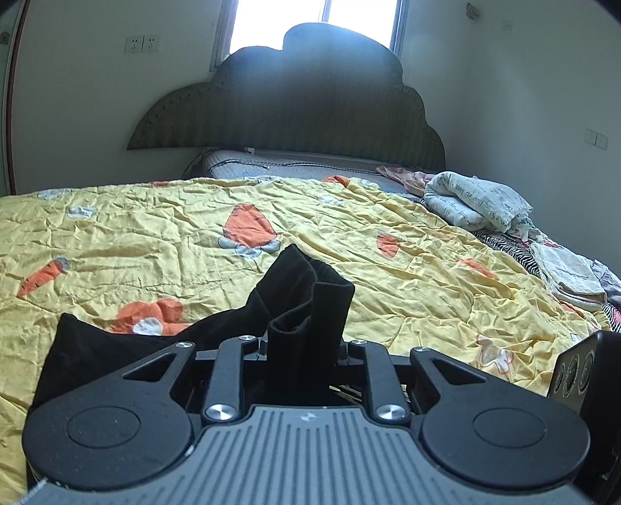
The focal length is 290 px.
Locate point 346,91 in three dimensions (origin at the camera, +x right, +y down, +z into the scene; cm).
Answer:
(22.1, -94.9, 141.1)

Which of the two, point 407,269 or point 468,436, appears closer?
point 468,436

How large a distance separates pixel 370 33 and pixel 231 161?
1.244 m

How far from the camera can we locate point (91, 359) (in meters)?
0.179

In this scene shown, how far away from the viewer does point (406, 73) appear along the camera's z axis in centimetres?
152.6

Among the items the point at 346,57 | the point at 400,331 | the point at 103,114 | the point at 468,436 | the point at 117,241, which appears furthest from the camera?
the point at 346,57

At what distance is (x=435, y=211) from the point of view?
96.0 centimetres

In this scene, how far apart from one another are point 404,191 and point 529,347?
3.260 feet

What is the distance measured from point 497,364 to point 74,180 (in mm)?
1698

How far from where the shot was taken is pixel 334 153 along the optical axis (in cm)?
158.4

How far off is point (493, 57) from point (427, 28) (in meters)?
0.519

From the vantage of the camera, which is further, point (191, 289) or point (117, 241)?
point (117, 241)

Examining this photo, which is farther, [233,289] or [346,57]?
[346,57]

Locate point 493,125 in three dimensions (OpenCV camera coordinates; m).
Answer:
(1.290, -0.939, 1.535)

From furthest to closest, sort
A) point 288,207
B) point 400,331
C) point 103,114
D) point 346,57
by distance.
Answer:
point 346,57
point 103,114
point 288,207
point 400,331

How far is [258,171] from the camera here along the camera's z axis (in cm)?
97.9

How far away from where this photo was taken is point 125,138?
1108mm

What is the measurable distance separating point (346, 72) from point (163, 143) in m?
1.034

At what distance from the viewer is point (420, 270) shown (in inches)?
18.57

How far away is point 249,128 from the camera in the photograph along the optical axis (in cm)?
132.8

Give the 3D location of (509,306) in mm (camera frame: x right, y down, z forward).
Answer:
(334, 74, 387)

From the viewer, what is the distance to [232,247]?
43.0 centimetres

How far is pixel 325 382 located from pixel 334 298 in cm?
3.1
